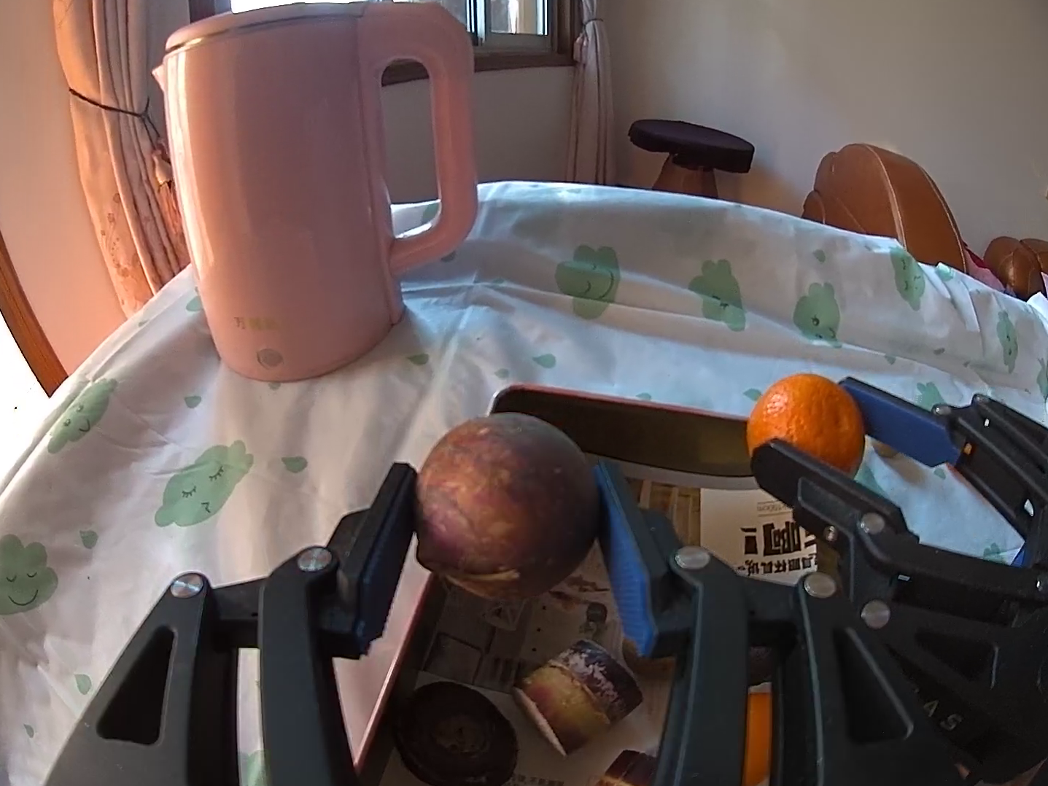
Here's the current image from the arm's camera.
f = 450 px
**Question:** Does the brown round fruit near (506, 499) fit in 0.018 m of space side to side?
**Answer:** Nope

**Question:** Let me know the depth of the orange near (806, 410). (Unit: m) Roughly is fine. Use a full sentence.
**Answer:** The distance between the lens and the orange near (806, 410) is 0.12 m.

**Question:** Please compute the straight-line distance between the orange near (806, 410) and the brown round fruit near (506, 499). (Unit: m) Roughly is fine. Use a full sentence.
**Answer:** The direct distance between the orange near (806, 410) and the brown round fruit near (506, 499) works out to 0.10 m.

